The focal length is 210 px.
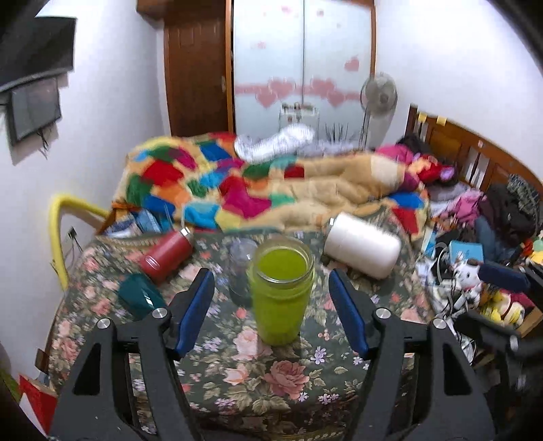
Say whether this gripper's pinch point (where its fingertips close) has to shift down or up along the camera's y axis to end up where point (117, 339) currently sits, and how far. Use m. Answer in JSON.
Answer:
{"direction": "down", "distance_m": 0.018}

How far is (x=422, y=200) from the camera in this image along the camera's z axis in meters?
0.69

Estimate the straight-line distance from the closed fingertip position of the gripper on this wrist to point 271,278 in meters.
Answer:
0.05

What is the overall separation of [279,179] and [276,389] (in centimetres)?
73.7

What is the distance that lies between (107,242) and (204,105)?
2.41 metres

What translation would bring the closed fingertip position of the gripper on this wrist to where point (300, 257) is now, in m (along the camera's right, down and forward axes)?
(0.026, 0.001, 0.056)

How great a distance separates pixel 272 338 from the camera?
0.24m

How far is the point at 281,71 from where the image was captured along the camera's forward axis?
1717 mm

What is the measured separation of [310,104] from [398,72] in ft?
3.20

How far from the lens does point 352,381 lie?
216 millimetres

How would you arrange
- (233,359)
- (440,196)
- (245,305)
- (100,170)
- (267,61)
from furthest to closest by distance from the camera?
(267,61) → (100,170) → (440,196) → (245,305) → (233,359)

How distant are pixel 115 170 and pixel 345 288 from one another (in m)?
1.97

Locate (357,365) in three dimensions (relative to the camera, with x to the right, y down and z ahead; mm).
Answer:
(127, 218, 234)

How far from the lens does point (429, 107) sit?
3.568 ft

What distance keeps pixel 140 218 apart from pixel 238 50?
190.0cm

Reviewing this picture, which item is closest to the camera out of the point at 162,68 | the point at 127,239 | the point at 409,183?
the point at 127,239

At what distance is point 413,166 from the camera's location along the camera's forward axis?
3.104 ft

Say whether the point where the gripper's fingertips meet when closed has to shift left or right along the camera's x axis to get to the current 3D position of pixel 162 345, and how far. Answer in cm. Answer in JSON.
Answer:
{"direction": "left", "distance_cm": 4.1}

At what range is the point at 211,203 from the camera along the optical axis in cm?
69.9

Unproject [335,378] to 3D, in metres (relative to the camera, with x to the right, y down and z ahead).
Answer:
(0.090, 0.228, 0.223)

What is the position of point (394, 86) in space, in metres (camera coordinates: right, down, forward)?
(1.100, -1.191, 1.361)

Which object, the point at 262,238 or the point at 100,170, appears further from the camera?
the point at 100,170

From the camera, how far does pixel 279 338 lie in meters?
0.24

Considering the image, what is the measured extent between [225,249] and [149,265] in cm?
15.8

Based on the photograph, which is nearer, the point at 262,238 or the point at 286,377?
the point at 286,377

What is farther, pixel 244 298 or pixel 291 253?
pixel 244 298

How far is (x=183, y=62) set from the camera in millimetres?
1941
